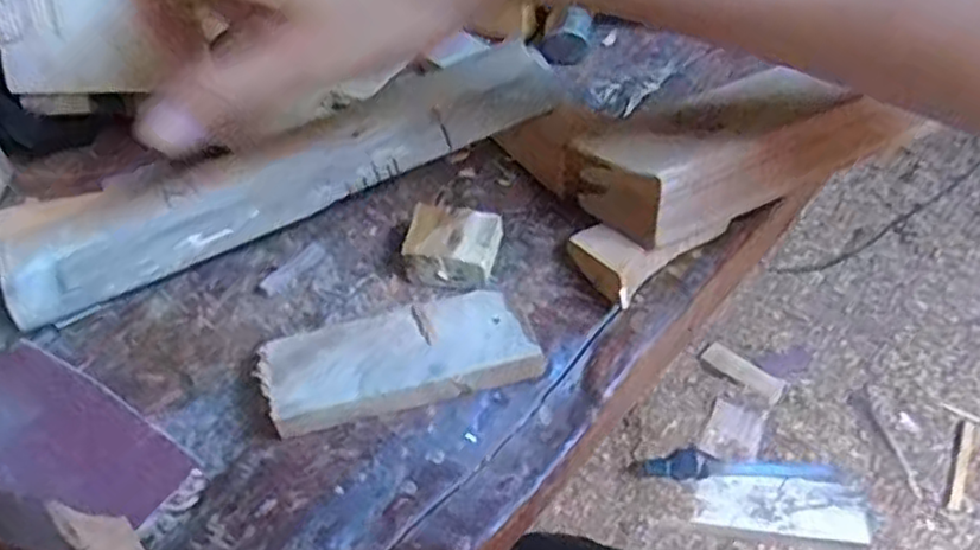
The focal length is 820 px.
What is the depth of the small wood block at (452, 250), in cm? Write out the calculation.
Endpoints: (401, 244), (500, 244)
True size ≈ 4.3 cm
Size in pixels = 500 - 401 = 99 px
Distance = focal length · true size / size in pixels = 820 · 4.3 / 99 = 35.6 cm
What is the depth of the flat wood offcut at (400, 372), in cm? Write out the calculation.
Endpoints: (263, 393), (528, 330)
True size ≈ 10.5 cm
Size in pixels = √((528 - 263)² + (393 - 330)²) = 272 px
Distance = focal length · true size / size in pixels = 820 · 10.5 / 272 = 31.7 cm
